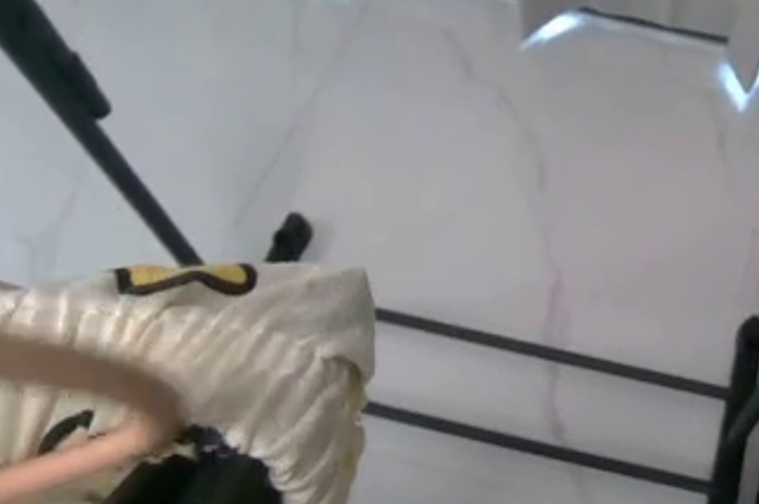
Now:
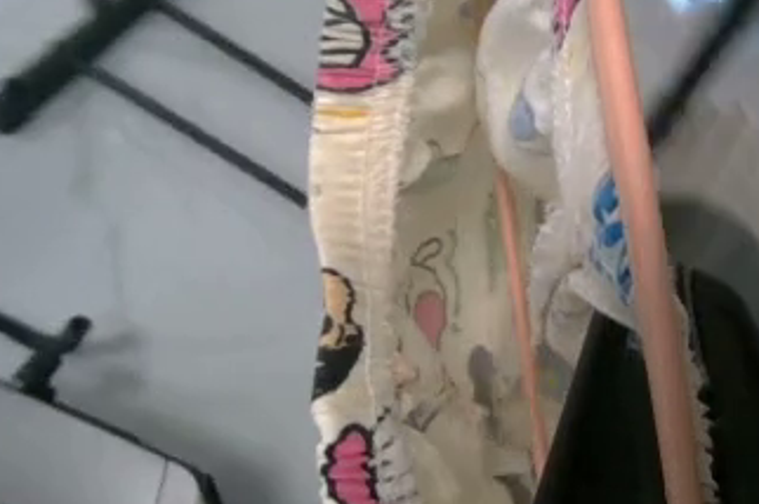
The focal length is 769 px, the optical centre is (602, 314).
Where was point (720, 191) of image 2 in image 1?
out of view
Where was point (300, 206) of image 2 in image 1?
[467, 441]
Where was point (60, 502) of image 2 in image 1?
out of view
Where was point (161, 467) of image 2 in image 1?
out of view
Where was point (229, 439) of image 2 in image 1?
out of view
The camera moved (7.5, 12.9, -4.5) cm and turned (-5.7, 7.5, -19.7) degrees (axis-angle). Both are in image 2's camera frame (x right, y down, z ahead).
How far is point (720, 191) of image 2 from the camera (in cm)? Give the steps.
Same point in image 1: out of view, so can't triangulate
Depth by eye: about 91.9 cm
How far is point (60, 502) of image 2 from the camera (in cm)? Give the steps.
Same point in image 1: out of view, so can't triangulate
Depth by eye: about 66.6 cm
